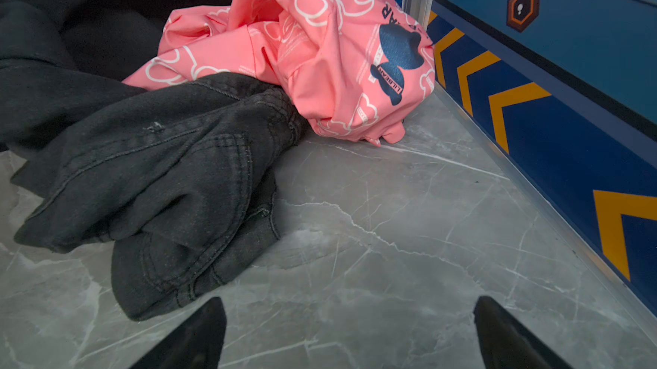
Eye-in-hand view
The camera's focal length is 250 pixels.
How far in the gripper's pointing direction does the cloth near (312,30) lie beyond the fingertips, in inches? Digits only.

5

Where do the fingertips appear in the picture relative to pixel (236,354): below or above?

above

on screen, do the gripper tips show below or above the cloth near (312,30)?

below

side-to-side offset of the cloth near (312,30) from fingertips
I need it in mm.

left: 23

